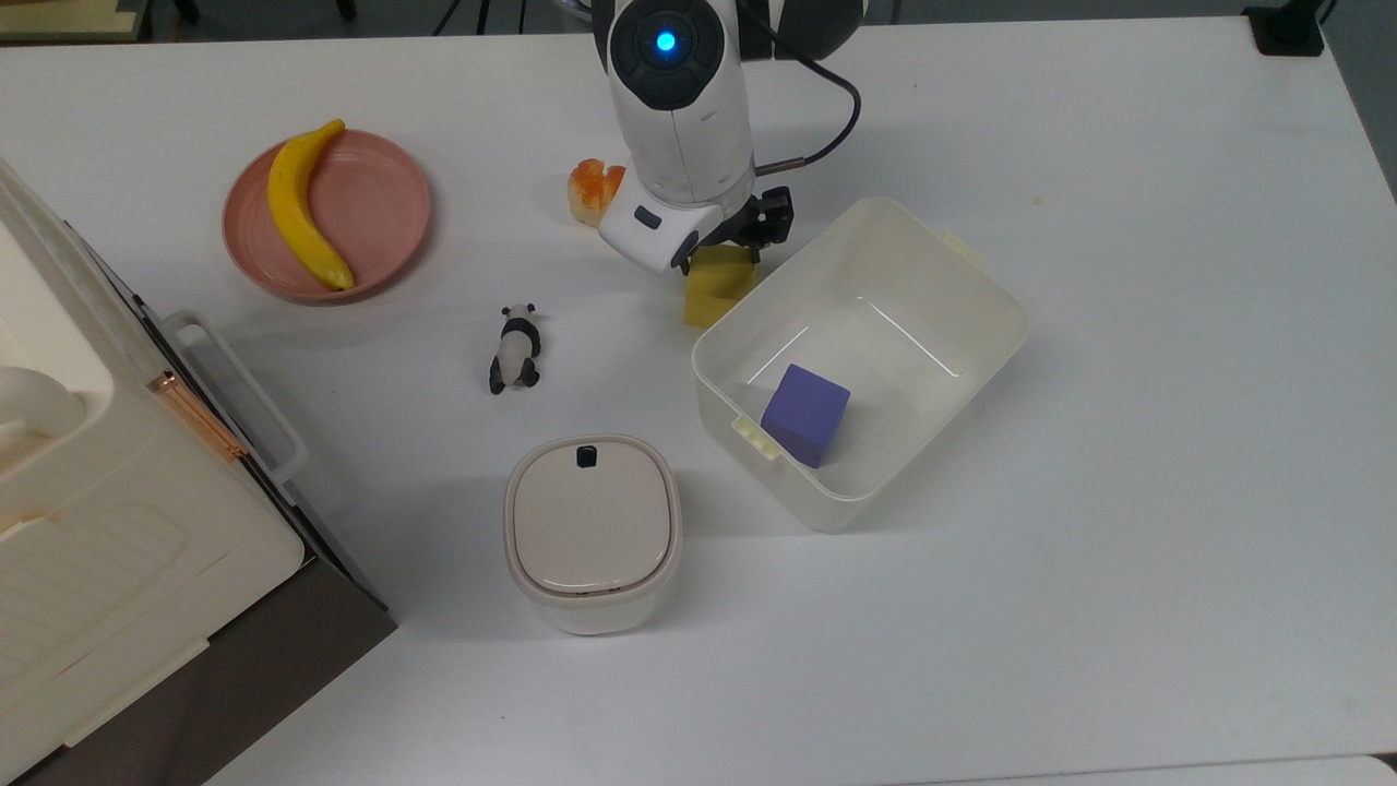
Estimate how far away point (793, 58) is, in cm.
68.3
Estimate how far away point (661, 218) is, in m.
0.712
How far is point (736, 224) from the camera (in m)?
0.778
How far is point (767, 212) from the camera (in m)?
0.826
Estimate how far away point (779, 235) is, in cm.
85.8
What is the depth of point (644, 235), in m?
0.714
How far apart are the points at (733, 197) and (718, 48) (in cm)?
14.8
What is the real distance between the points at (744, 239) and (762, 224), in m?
0.036
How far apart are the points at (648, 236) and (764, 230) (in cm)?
18.5
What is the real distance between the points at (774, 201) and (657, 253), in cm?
15.5
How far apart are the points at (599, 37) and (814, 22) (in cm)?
14.3
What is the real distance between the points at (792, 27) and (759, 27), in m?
0.022
